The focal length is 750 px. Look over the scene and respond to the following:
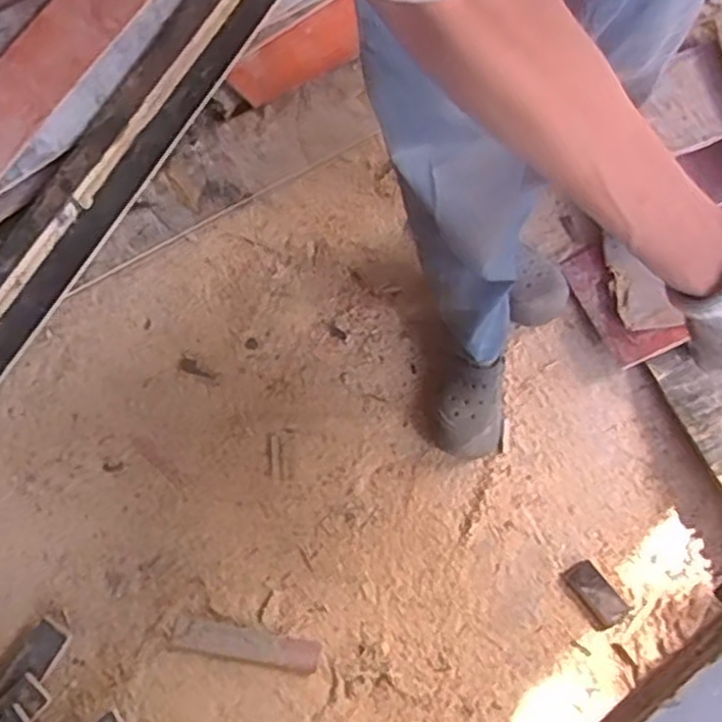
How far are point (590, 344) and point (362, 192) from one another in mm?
544

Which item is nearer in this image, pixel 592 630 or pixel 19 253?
pixel 592 630

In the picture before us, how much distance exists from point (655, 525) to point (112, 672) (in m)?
0.96

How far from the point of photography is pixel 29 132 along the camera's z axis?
1533 mm

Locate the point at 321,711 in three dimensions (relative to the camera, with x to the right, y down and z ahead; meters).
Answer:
(-0.066, 0.589, 1.270)

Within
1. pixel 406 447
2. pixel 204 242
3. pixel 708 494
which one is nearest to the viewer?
pixel 708 494

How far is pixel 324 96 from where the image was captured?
1546 mm

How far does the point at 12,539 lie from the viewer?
4.624 ft

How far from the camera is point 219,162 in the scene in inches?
60.51

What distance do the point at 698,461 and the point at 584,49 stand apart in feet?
3.38

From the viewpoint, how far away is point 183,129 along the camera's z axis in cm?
154.0

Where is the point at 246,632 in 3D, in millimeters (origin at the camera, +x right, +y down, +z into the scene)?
(-199, 471, 1309)

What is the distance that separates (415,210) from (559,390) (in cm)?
51.6

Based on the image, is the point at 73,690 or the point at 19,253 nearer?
the point at 73,690

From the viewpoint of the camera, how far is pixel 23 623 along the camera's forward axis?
1.35 metres

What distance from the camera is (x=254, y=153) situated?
1543 mm

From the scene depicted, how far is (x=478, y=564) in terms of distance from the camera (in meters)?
1.31

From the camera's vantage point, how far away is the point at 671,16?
67.5 cm

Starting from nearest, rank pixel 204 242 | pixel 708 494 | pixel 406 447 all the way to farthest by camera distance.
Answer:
pixel 708 494
pixel 406 447
pixel 204 242

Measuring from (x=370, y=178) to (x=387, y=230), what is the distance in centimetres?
12.3

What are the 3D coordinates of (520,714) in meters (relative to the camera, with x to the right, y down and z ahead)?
(0.261, 0.577, 1.233)

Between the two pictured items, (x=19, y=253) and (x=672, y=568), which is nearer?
(x=672, y=568)

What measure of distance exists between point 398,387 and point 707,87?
807 mm
